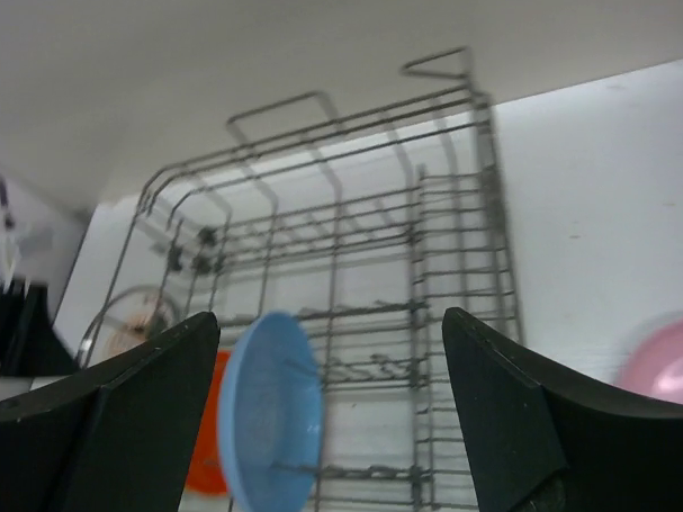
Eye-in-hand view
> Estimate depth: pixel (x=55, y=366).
46.3 centimetres
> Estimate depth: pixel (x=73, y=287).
84.8 centimetres
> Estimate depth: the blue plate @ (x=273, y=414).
42.6 centimetres
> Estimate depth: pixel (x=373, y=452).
50.0 centimetres
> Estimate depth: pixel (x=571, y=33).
54.4 centimetres
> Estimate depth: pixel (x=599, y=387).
8.0 centimetres
